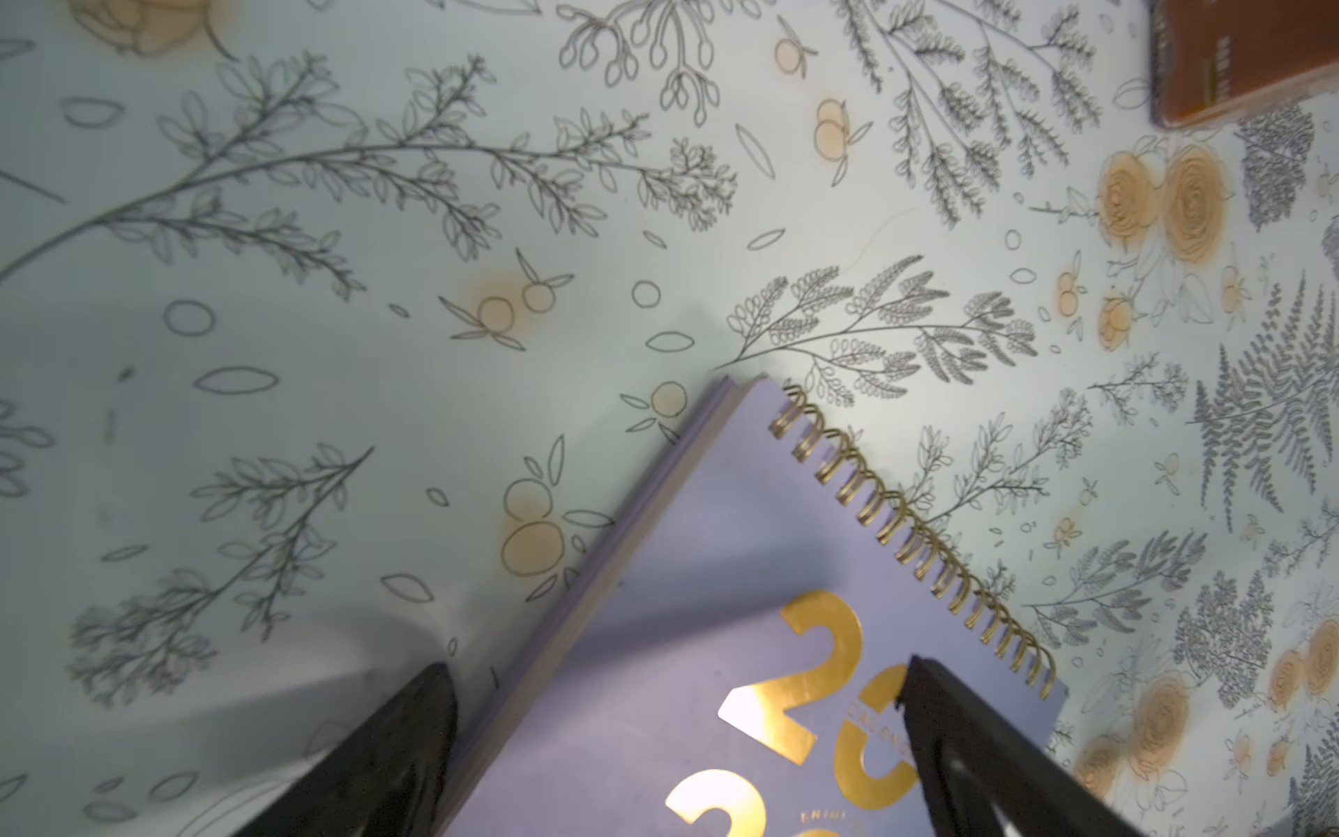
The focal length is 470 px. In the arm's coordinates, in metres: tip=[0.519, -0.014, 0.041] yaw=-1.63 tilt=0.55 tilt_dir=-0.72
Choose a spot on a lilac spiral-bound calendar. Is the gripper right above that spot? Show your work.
Lilac spiral-bound calendar: at (694, 699)
Going straight down, the gripper lands at: (654, 646)
Offset right in the image ≈ 0.010 m
Offset up in the image ≈ -0.013 m
Image right, in the arm's axes = (cos(yaw), sin(yaw)) = (cos(-1.63), sin(-1.63)) = (-0.059, -0.998)
Image up, in the arm's axes = (-sin(yaw), cos(yaw)) = (0.998, -0.059)
Move = offset right * image right + offset up * image up = 0.010 * (-0.059, -0.998) + (-0.013) * (0.998, -0.059) = (-0.014, -0.009) m
New position = tip + move = (0.519, -0.014) + (-0.014, -0.009) = (0.505, -0.023) m
Length of the move = sqrt((-0.014)^2 + (-0.009)^2) = 0.017 m
Lined up (within 0.02 m)? 0.017 < 0.02, so yes
